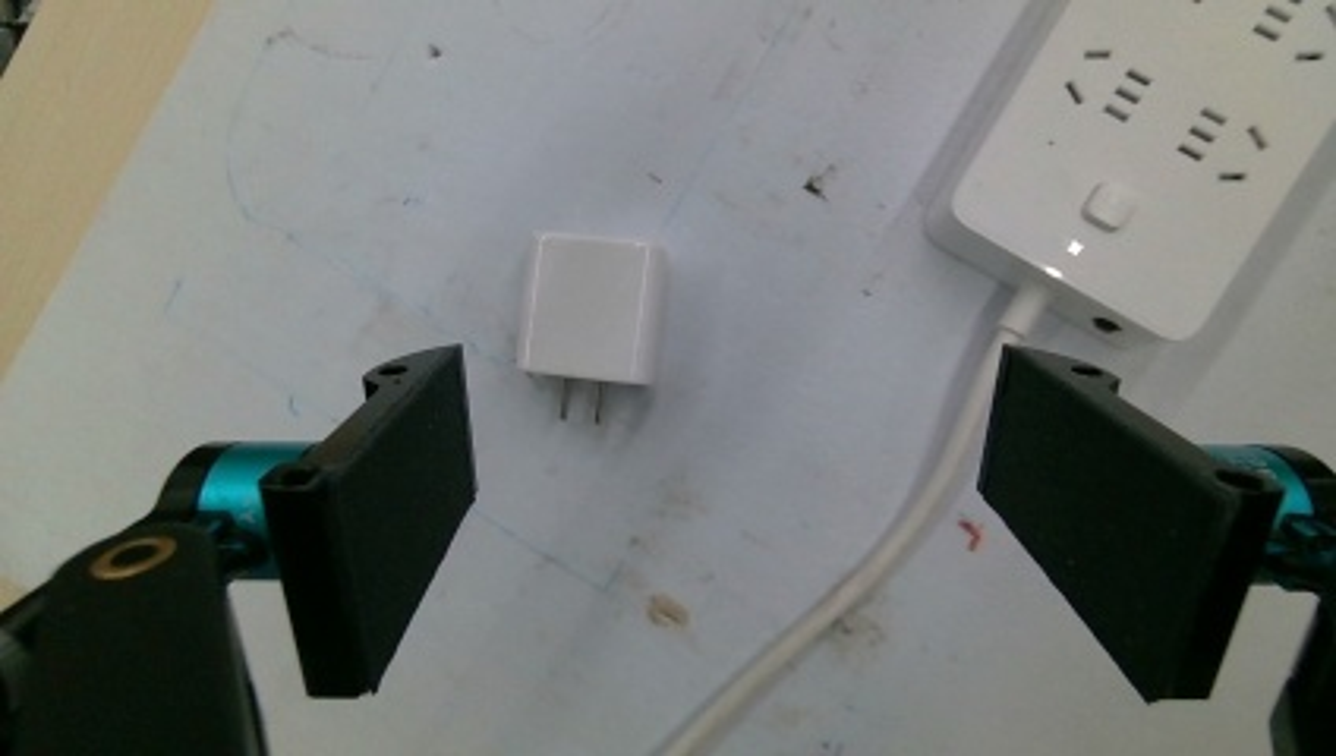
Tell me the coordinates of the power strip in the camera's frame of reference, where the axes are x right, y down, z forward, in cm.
[15.0, -7.6, 21.1]
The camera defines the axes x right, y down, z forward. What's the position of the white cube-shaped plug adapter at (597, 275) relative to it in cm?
[-2.4, -3.5, 23.5]
